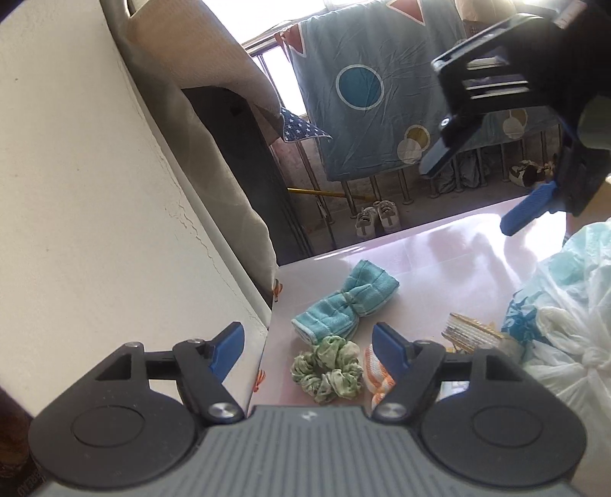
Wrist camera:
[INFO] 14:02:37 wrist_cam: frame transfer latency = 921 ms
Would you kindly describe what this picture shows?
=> Black gripper jaws with blue tips frame a pale pink tabletop holding a teal bow-shaped cloth, a green scrunchie and a plastic bag, with a patterned cloth hanging over a railing behind.
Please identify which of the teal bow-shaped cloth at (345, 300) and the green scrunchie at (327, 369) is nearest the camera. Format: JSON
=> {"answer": "green scrunchie"}
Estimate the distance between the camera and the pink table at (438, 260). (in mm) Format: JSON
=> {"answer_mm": 392}
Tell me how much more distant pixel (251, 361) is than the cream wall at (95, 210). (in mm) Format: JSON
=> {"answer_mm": 178}
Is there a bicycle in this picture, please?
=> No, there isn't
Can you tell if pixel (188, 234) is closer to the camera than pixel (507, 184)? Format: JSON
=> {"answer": true}
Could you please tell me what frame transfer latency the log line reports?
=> The log line reports a frame transfer latency of 921 ms.
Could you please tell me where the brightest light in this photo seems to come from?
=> From behind, at the top
